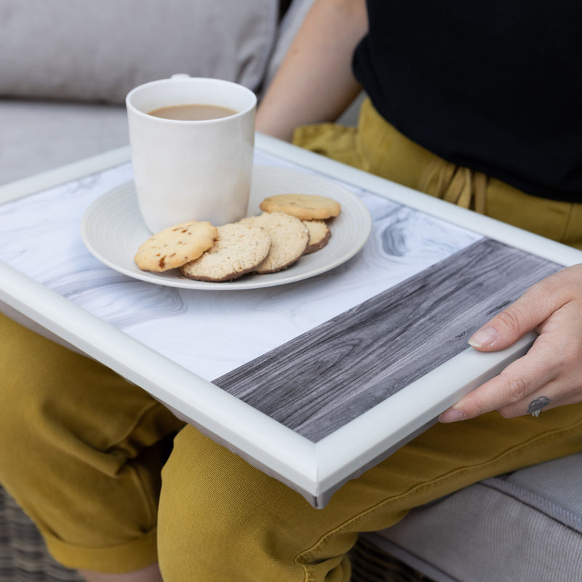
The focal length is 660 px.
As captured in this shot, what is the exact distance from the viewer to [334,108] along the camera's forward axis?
3.25 ft

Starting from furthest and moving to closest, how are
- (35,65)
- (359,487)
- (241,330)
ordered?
(35,65) > (359,487) > (241,330)

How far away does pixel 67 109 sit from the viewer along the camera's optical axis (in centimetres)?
132

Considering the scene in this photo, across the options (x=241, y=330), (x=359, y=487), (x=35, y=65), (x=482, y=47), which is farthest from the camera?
(x=35, y=65)

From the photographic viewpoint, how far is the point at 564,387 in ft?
1.67

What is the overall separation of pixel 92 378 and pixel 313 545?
0.28 m

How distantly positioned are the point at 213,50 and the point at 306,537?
0.98m

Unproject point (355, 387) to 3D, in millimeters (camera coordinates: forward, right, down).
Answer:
(421, 41, 61)

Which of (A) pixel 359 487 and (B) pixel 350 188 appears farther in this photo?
(B) pixel 350 188

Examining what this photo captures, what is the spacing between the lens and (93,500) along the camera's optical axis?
0.70 metres

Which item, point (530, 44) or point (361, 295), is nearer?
point (361, 295)

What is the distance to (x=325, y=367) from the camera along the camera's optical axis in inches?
17.3

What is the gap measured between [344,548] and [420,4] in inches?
22.8

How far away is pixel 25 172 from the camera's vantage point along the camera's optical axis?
43.8 inches

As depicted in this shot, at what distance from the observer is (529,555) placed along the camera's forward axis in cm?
61

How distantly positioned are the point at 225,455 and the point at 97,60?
3.08 feet

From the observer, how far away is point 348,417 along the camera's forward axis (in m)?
0.39

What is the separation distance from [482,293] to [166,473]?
330 mm

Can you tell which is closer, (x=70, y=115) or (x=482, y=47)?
(x=482, y=47)

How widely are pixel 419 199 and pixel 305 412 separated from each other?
349 millimetres

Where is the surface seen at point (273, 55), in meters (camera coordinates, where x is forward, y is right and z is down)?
(1.32, -0.04, -0.47)

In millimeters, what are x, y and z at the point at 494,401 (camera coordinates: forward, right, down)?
(437, 134, 73)

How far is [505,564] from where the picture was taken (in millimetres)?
633
